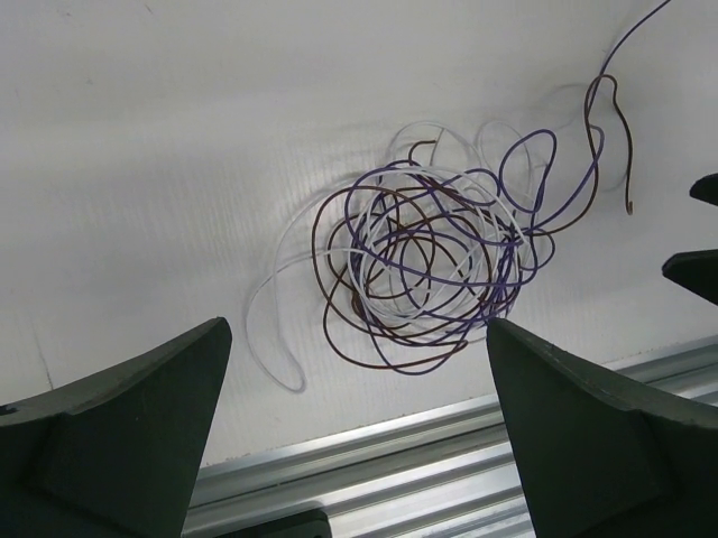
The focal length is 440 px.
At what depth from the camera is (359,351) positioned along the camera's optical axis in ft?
0.940

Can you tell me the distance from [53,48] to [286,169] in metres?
0.133

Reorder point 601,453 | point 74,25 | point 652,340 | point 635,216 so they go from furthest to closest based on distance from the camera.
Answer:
point 652,340, point 635,216, point 74,25, point 601,453

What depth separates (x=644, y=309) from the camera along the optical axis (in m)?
0.327

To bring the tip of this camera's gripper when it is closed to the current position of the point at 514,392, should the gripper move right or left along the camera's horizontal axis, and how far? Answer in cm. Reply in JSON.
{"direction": "right", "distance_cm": 4.9}

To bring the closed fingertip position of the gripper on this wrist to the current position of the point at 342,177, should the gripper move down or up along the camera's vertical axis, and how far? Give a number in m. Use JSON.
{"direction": "up", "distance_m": 0.080}

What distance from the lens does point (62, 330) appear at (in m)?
0.251

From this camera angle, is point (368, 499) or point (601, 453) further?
point (368, 499)

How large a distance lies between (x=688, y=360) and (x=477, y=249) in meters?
0.220

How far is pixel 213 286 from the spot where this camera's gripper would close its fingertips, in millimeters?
138

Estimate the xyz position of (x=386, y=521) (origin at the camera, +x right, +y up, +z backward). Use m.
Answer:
(0.029, -0.173, -0.309)

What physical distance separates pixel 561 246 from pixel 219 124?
0.790 feet

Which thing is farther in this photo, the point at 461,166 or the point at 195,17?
the point at 461,166

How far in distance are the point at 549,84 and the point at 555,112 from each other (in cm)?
1.9

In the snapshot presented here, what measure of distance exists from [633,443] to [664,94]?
0.338 metres

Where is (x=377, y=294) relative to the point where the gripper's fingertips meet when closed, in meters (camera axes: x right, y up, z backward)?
(0.022, 0.008, -0.134)

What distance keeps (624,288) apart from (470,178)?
15.4 centimetres

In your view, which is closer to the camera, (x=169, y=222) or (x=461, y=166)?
(x=169, y=222)

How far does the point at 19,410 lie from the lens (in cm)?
7.3

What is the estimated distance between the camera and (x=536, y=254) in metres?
0.300

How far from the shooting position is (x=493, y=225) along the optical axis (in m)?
0.288

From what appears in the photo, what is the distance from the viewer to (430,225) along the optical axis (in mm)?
276

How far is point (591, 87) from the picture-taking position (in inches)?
11.39

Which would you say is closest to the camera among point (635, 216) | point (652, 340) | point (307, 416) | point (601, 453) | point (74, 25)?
point (601, 453)

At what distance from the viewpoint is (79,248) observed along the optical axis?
0.245 metres

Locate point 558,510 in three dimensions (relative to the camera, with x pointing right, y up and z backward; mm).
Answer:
(47, -51, -94)

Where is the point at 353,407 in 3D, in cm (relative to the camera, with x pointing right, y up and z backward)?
(0.5, -8.6, -29.3)
